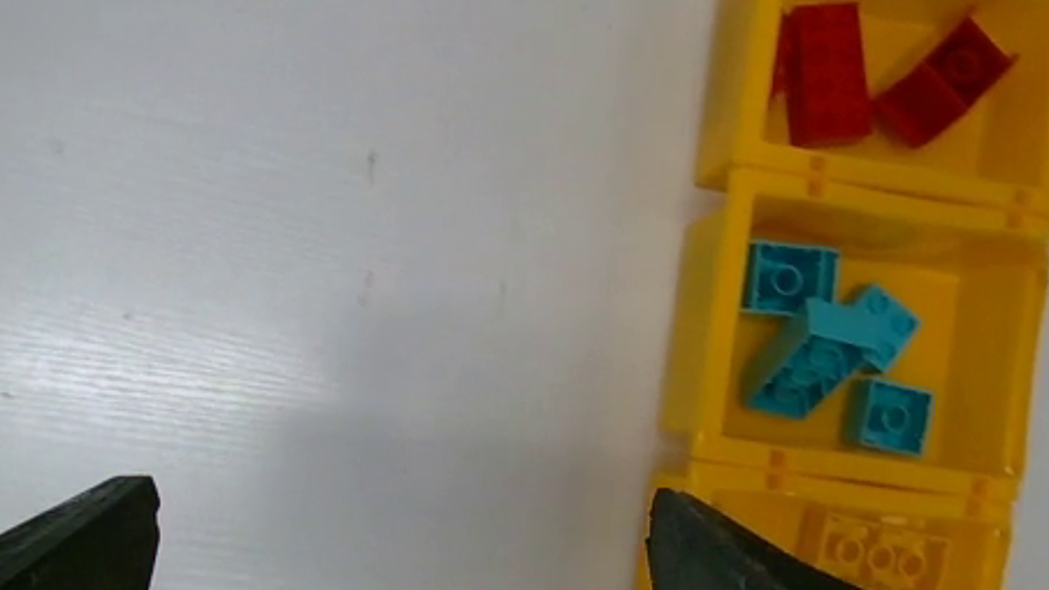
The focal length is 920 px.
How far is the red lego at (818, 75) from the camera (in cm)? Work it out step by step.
True span ≈ 3.5 cm
Opposite edges: (790, 77), (864, 73)
Span in the image = √((864 − 790)² + (77 − 73)²) = 74 px
Distance = focal length × true span ÷ span in the image = 920 × 3.5 ÷ 74 = 43.5 cm
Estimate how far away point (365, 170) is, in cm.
43.0
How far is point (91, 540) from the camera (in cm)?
12.4
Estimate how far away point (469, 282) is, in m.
0.435
